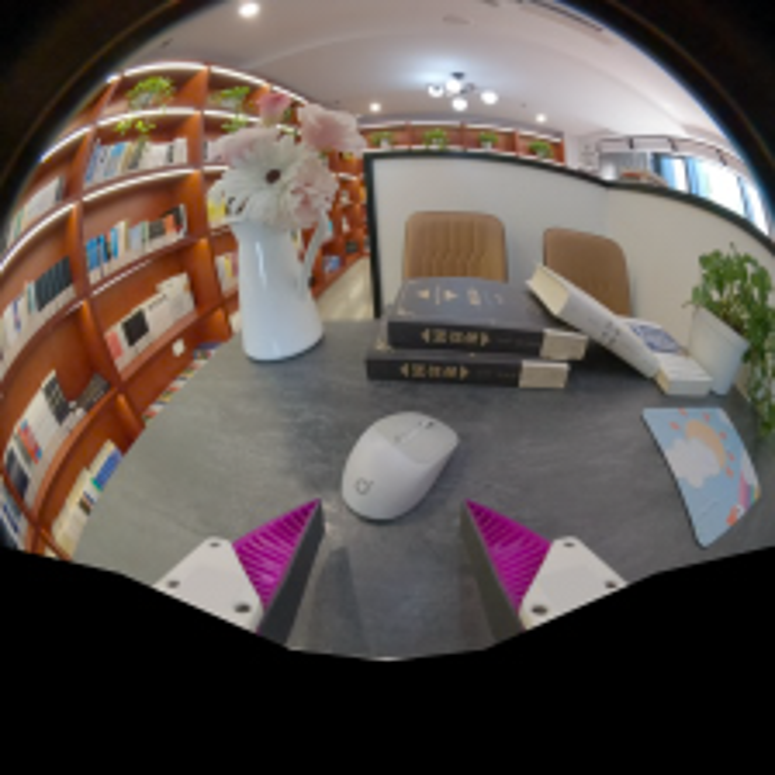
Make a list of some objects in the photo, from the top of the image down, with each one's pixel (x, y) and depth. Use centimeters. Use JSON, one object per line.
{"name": "potted green plant", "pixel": [434, 140], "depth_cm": 316.2}
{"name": "potted green plant", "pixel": [486, 140], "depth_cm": 310.9}
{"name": "potted green plant", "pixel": [382, 140], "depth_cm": 326.2}
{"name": "brown leather chair", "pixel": [437, 243], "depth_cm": 109.4}
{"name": "brown leather chair", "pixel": [596, 264], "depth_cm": 79.2}
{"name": "thick dark book", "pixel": [427, 313], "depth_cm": 33.7}
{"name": "white pitcher vase", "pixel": [281, 320], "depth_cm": 38.3}
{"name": "thick dark book", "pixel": [385, 361], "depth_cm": 33.5}
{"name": "white computer mouse", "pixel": [399, 458], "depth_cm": 20.9}

